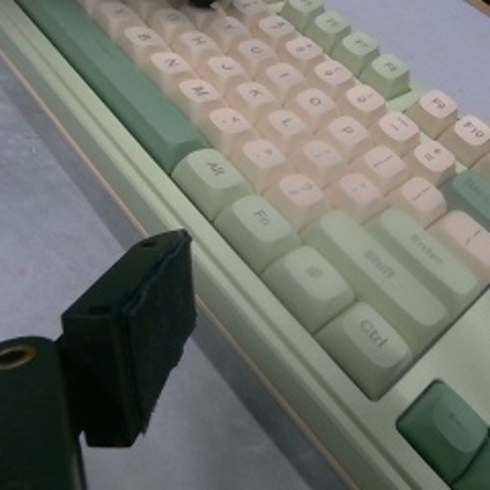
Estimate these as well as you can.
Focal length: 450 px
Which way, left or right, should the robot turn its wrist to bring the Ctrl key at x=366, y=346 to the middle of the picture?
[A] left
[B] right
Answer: B
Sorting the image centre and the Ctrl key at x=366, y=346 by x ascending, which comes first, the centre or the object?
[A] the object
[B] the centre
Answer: B
